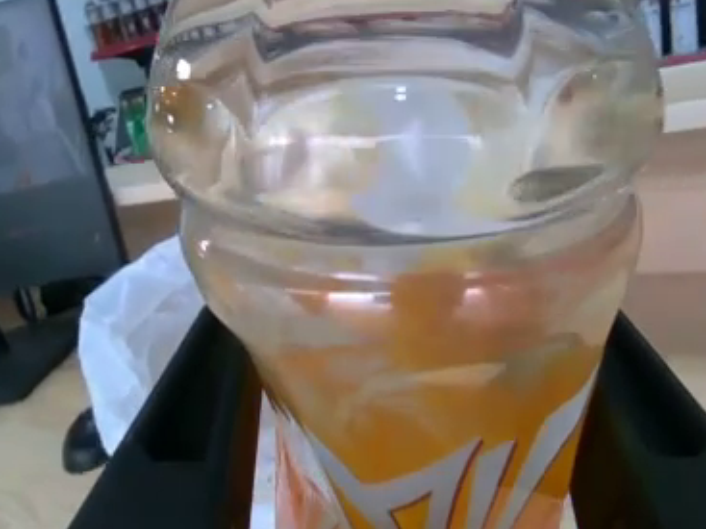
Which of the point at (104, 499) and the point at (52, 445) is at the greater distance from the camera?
the point at (52, 445)
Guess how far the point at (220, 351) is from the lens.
3.8 inches
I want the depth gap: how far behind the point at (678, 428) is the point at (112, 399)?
13.3 inches
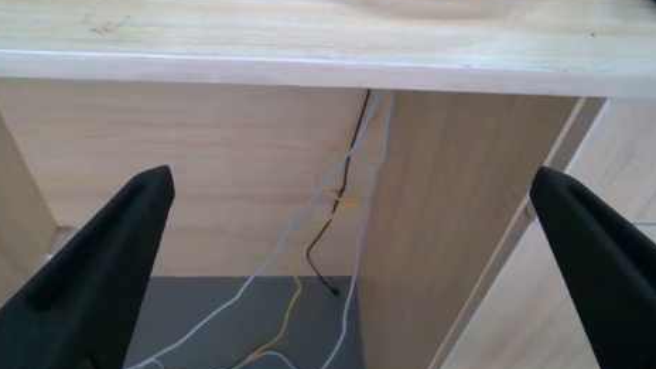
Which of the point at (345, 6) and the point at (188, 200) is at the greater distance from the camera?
the point at (188, 200)
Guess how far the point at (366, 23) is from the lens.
13.4 inches
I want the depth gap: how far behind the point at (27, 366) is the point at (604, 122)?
11.7 inches
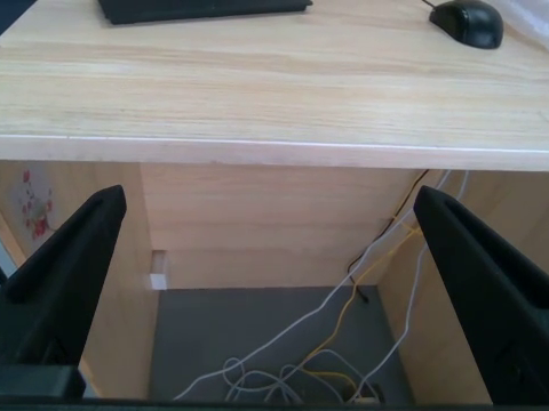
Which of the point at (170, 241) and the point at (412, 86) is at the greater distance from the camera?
the point at (170, 241)
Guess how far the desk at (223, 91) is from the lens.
11.1 inches
